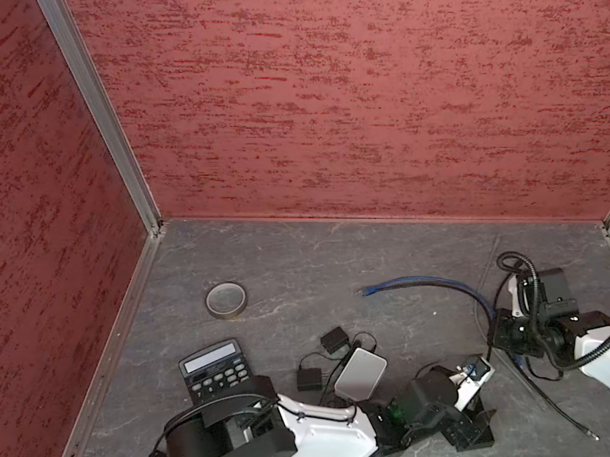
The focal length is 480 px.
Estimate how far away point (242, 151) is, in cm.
110.6
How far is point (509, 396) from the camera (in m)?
0.940
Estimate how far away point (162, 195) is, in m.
1.217
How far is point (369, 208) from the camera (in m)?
1.253
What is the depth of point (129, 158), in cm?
110.6
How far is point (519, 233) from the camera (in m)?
1.224
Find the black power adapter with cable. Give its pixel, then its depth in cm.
(308, 379), 95.7 cm
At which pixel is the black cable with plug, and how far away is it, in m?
(589, 432), 0.884 m
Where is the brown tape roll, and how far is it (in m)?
(226, 300), 1.084 m
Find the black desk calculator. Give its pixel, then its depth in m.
(220, 369), 0.944 m
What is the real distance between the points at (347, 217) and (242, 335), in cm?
43.3
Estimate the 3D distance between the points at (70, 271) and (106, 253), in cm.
14.8
